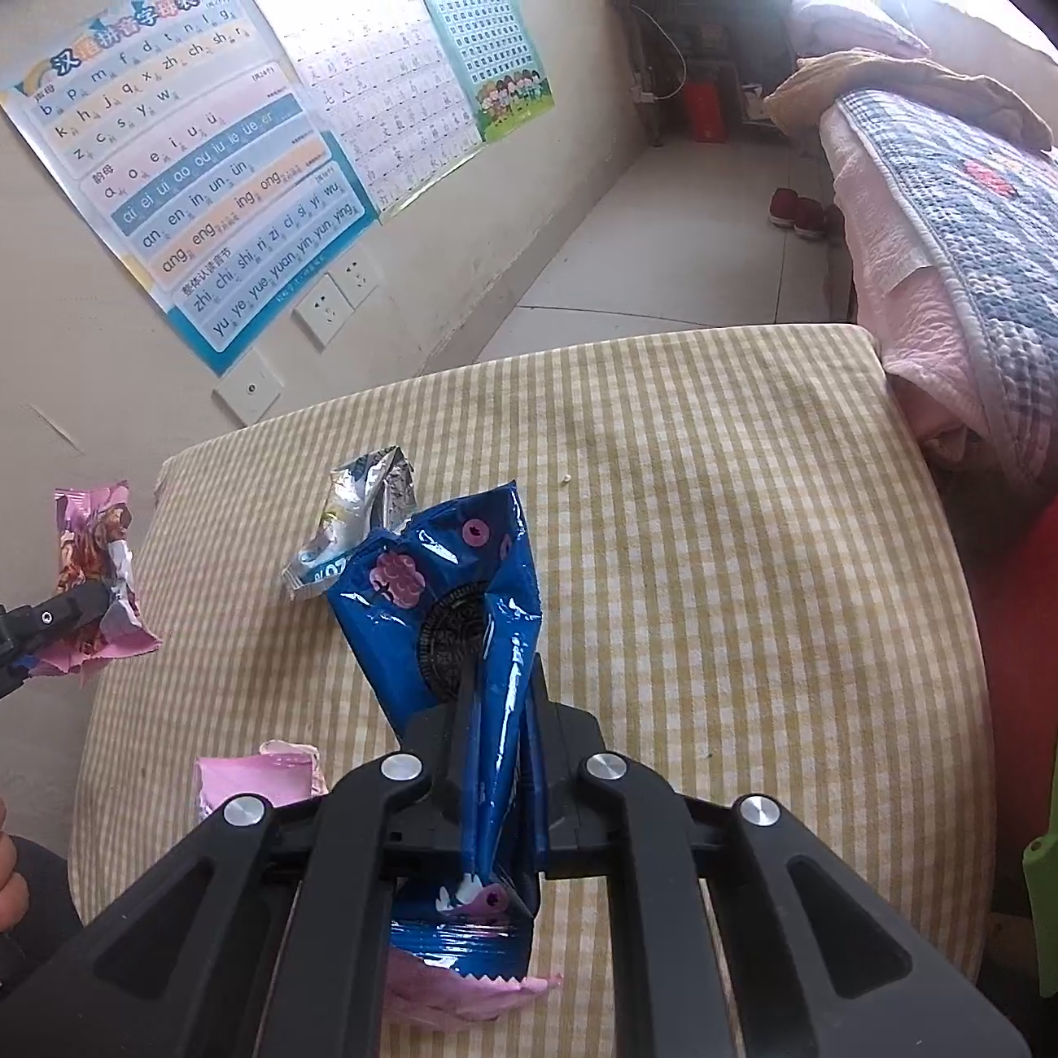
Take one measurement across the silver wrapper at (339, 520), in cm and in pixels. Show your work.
True size ≈ 8.1 cm
Opposite edges: (285, 567), (408, 462)
Size in pixels = √((408 − 285)² + (567 − 462)²) = 162 px
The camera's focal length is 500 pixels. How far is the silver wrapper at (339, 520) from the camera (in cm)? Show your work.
Distance from the camera = focal length × true size / size in pixels = 500 × 8.1 / 162 = 25.0 cm
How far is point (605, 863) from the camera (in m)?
0.06
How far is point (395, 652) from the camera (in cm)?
12.2
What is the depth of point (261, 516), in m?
0.30
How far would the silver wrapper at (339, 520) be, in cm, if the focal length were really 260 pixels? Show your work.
Distance from the camera = focal length × true size / size in pixels = 260 × 8.1 / 162 = 13.0 cm
